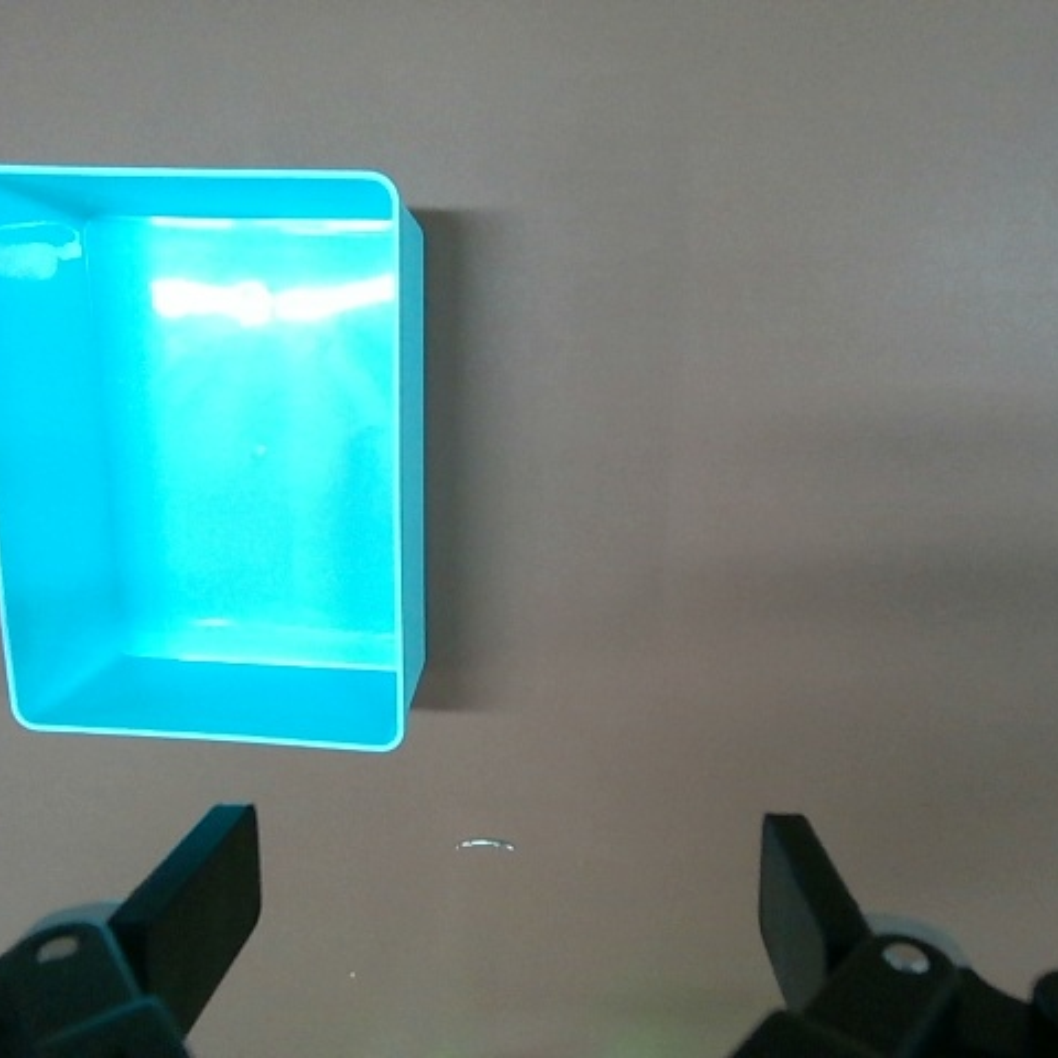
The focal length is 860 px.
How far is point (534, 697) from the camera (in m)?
0.60
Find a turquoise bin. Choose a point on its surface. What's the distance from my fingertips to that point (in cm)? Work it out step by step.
Where the fingertips would meet: at (511, 861), depth: about 16.4 cm
Turquoise bin: at (197, 336), depth: about 55.5 cm
Ahead = object depth - fingertip depth = 55.5 - 16.4 = 39.1 cm
Right of the fingertips: about -23.0 cm
Down from the fingertips: about -19.4 cm
Distance = sqrt(ahead^2 + right^2 + down^2) = sqrt(39.1^2 + (-23.0)^2 + (-19.4)^2) = 49.3 cm
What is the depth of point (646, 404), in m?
0.55
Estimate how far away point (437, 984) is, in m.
0.65
